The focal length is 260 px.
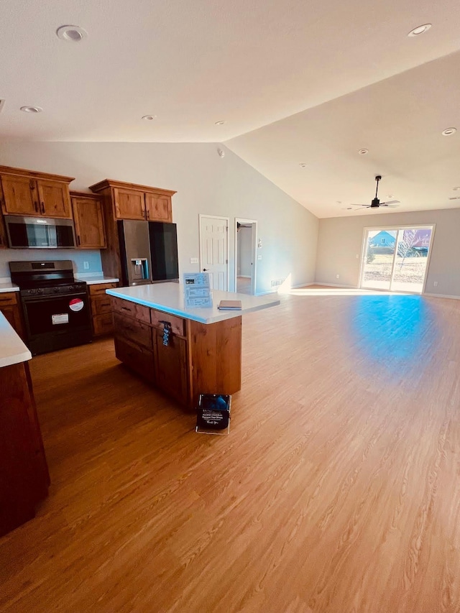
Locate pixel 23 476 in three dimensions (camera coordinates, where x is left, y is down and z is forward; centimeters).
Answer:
(102, 83, 128)

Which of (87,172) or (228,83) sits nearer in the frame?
(228,83)

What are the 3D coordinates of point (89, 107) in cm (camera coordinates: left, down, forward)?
(139, -197, 257)

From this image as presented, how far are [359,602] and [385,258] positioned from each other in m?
8.99

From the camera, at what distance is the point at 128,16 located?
1.52m

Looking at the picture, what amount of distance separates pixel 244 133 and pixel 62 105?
10.7 feet

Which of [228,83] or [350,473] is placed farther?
[228,83]

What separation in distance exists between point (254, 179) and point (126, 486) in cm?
677

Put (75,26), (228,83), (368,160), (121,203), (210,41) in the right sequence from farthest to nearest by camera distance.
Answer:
(368,160) > (121,203) > (228,83) > (210,41) > (75,26)

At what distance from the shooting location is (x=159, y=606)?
1021 mm

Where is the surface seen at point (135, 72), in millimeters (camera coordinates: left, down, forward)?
(757, -1871, 2082)

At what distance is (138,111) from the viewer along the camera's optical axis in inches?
113

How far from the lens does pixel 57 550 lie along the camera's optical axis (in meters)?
1.21

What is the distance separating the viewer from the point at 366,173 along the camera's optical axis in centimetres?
561

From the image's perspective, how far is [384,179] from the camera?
5762 mm

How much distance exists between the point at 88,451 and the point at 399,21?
4.06 metres

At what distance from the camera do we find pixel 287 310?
5.95 m

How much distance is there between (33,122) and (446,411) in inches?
196

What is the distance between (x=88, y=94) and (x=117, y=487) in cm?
310

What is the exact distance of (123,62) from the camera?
1921 mm

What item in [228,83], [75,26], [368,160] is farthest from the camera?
[368,160]

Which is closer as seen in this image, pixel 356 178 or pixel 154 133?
pixel 154 133

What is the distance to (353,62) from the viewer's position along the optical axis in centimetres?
260
